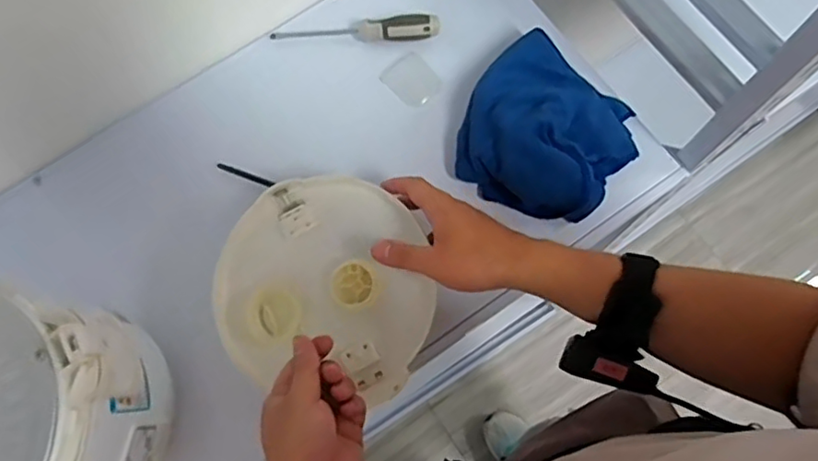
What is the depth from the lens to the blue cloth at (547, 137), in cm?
60.7
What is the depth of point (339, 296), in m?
0.55
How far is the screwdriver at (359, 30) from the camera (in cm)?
67.3
